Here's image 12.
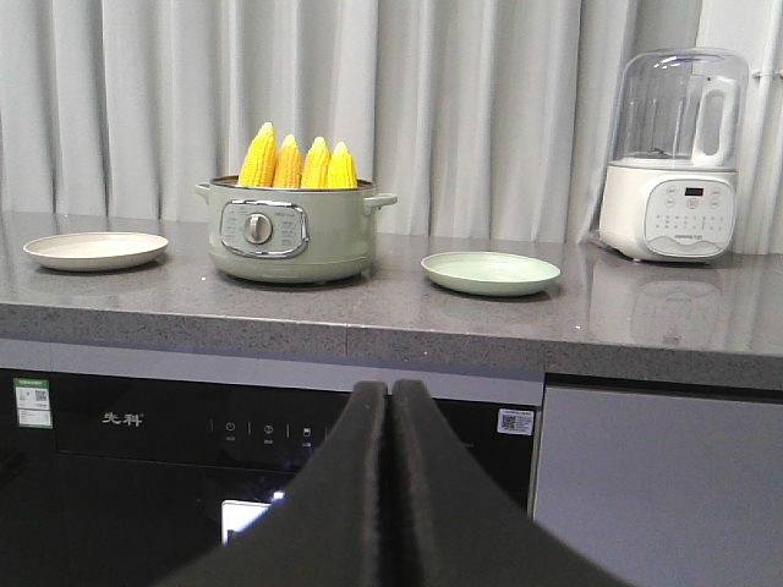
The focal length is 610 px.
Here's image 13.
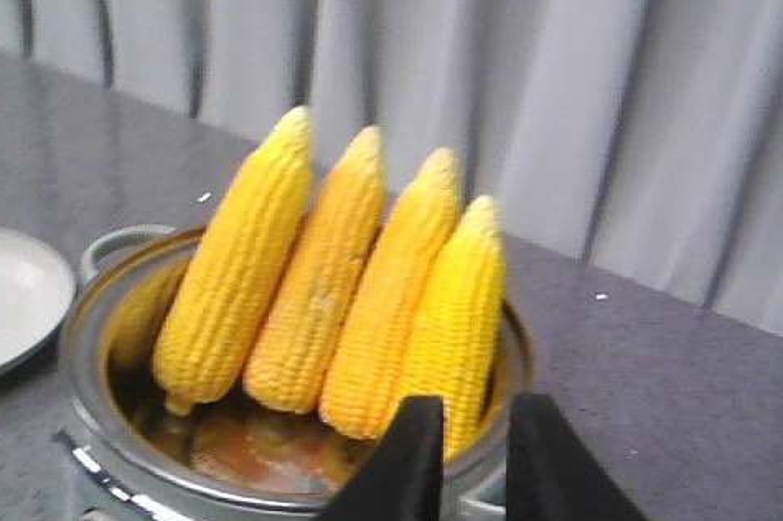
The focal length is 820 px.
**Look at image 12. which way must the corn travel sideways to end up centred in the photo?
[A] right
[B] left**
[A]

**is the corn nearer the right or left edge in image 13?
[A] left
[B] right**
[A]

